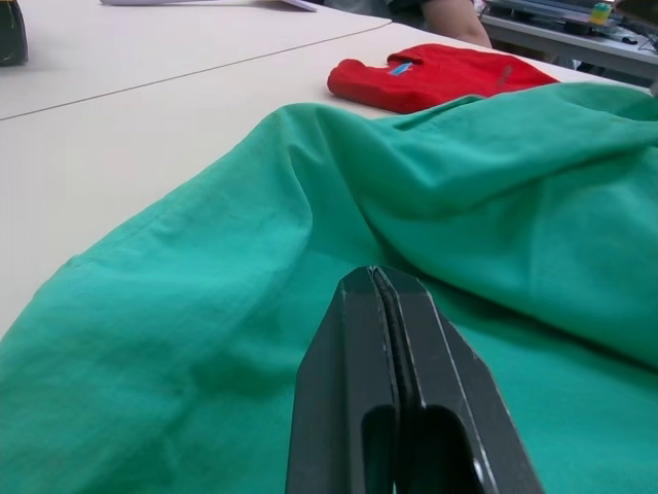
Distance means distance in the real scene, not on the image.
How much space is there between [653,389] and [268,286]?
12.0cm

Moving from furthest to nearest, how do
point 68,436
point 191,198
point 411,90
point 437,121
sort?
point 411,90 → point 437,121 → point 191,198 → point 68,436

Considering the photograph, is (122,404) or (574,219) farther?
(574,219)

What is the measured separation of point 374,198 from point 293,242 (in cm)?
4.0

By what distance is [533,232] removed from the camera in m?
0.142

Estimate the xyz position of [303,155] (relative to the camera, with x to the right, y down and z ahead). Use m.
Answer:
(-0.008, -0.033, 0.148)

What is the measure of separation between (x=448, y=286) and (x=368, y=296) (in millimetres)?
79

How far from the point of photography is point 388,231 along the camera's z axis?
0.143m

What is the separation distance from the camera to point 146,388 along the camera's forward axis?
7.7 cm

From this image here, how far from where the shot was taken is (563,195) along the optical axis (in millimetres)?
142

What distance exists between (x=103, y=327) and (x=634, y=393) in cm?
14.5

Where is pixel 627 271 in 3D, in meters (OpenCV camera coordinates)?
(0.097, 0.008, 0.128)

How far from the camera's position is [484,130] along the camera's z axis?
5.89 inches

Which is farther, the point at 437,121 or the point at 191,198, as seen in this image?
the point at 437,121

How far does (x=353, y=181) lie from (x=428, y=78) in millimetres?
275

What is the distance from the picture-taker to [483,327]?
0.434 feet

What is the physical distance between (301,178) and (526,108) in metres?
0.091

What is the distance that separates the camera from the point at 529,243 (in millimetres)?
141

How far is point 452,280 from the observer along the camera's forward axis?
0.451 feet

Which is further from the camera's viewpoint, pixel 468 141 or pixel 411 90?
pixel 411 90

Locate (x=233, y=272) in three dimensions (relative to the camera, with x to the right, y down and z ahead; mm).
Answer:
(-22, 6, 97)

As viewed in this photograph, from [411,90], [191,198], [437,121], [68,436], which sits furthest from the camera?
[411,90]

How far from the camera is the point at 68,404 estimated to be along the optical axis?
0.071 m
